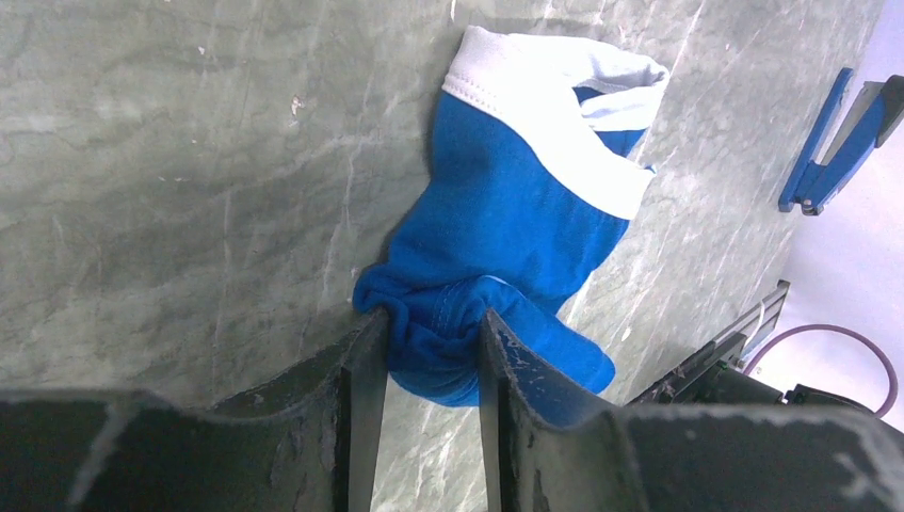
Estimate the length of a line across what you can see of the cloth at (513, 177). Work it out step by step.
Physical span ≈ 12.7 cm
Opposite edges: (470, 404), (541, 37)
Apparent span = √((541 − 470)² + (404 − 37)²) = 374 px
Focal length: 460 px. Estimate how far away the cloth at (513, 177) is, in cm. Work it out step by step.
Distance from the camera = focal length × physical span ÷ apparent span = 460 × 12.7 ÷ 374 = 15.6 cm
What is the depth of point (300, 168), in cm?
11.9
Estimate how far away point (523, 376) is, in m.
0.09
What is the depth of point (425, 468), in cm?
20.1
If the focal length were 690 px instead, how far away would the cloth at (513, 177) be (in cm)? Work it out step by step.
Distance from the camera = focal length × physical span ÷ apparent span = 690 × 12.7 ÷ 374 = 23.4 cm
